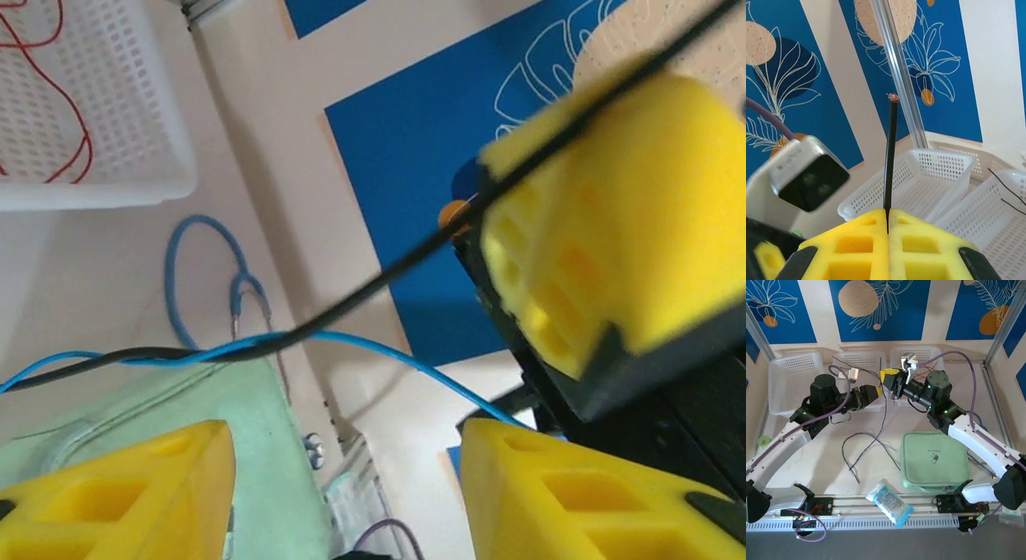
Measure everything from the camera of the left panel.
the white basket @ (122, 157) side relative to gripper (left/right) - Left.
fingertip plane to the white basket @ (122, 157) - 15.3 in.
